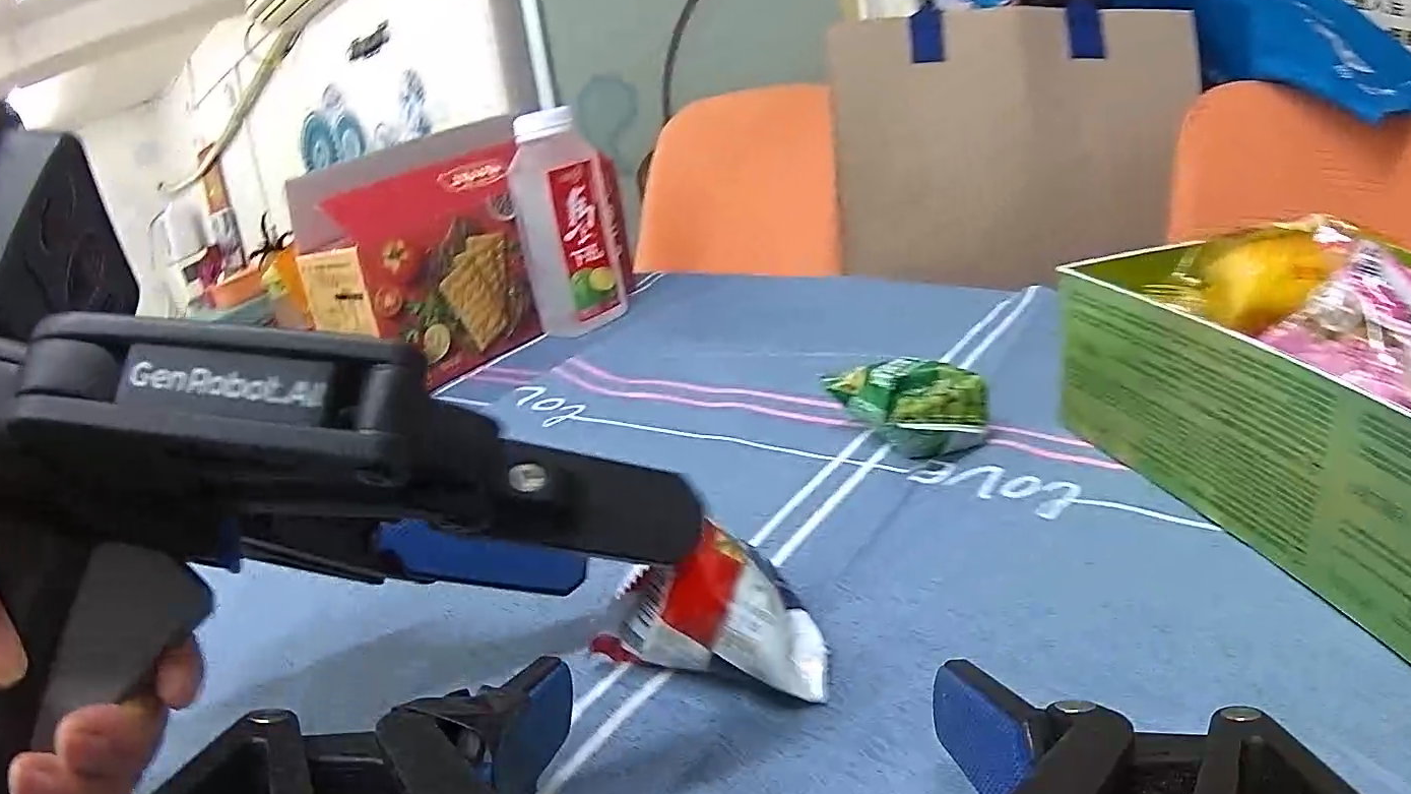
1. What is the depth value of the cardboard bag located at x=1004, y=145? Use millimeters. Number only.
704
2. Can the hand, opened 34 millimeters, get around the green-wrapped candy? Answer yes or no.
no
